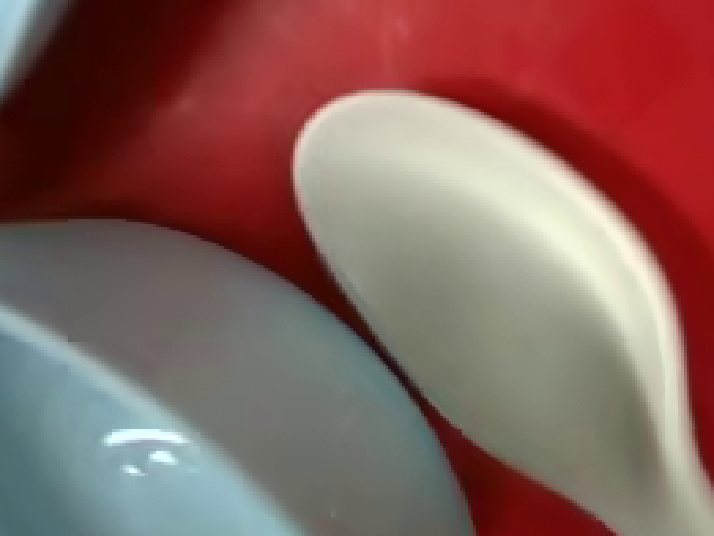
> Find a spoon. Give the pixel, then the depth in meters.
[529, 337], 0.100 metres
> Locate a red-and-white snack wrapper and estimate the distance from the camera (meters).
not found
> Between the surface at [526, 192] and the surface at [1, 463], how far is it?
approximately 0.092 metres
